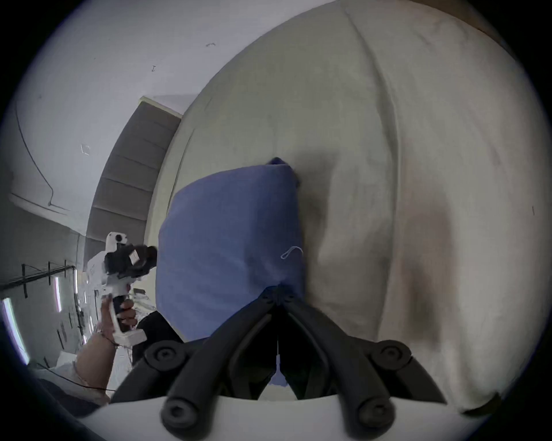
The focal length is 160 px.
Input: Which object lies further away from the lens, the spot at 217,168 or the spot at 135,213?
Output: the spot at 135,213
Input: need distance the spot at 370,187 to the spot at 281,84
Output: around 0.206 m
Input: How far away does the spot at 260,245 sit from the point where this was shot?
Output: around 0.116 m
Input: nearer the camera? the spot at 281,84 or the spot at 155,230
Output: the spot at 281,84
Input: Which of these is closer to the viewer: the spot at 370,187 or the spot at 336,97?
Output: the spot at 370,187
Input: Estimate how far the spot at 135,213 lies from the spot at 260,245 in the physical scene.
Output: around 0.946 m
